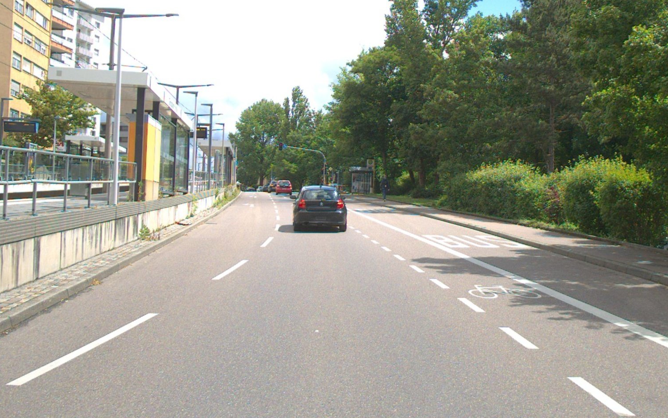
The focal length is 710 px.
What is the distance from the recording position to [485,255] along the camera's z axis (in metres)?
15.8

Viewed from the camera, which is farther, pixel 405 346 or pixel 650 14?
pixel 650 14

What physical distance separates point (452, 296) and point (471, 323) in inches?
78.4

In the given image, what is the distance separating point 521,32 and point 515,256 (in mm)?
25913

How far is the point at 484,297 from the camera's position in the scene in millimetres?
9921

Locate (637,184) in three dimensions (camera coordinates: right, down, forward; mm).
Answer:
(7880, -605, 18313)

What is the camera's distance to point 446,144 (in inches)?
1509

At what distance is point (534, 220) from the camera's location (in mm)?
25115

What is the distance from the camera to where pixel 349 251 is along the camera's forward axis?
1662 cm

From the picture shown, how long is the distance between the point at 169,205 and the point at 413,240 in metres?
7.35

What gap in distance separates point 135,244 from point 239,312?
28.1 feet

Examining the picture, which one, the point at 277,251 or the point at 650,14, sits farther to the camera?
the point at 277,251

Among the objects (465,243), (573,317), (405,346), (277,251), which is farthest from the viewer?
(465,243)

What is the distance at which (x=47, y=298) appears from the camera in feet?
29.1

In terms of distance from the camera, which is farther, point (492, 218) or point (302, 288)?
point (492, 218)

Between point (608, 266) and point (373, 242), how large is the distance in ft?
22.3

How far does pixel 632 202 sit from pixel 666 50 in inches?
244

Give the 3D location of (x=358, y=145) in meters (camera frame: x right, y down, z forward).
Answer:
(2.46, -6.04, 71.00)

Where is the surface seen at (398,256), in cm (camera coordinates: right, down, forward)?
(138, 98, 1538)

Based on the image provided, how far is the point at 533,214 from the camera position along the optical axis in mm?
26633

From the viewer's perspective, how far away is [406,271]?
12.9 meters

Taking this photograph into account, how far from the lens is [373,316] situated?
336 inches

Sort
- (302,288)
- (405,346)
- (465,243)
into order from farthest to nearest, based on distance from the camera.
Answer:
(465,243)
(302,288)
(405,346)
